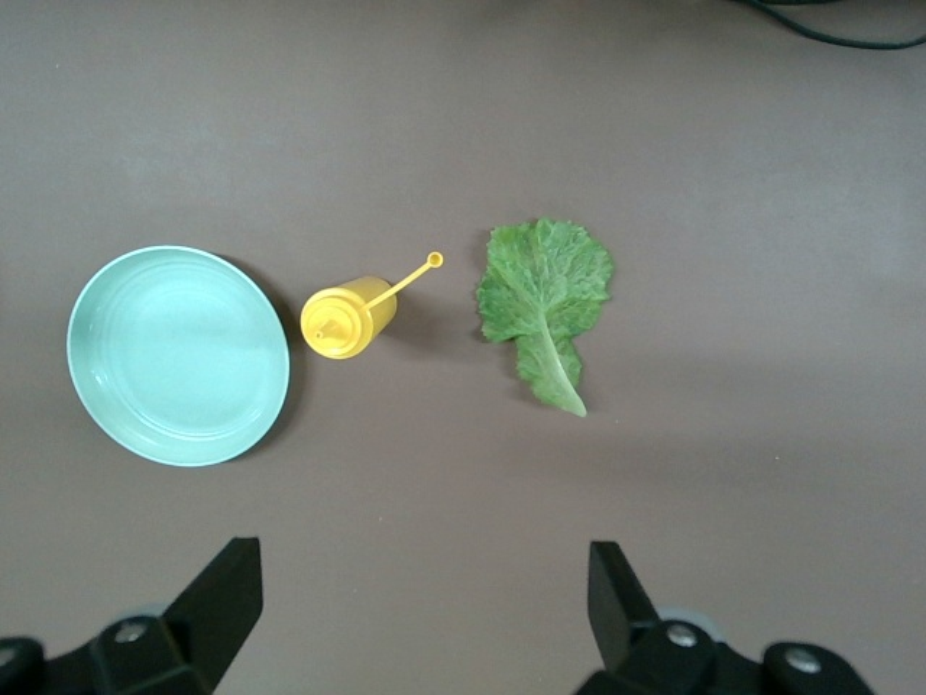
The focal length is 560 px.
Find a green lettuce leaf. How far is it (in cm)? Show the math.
Pixel: (543, 297)
Opposite edges: (525, 382), (556, 221)
Apparent span = √((556 − 525)² + (382 − 221)²) = 164 px
True span ≈ 14.1 cm
Depth = focal length × true span ÷ apparent span = 560 × 14.1 ÷ 164 = 48.1 cm
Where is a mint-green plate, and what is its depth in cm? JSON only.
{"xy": [178, 355], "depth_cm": 50.7}
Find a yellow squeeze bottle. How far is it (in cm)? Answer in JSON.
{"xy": [343, 319], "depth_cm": 35.3}
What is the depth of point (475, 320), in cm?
50.2
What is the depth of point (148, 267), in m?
0.486
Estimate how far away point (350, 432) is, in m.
0.522
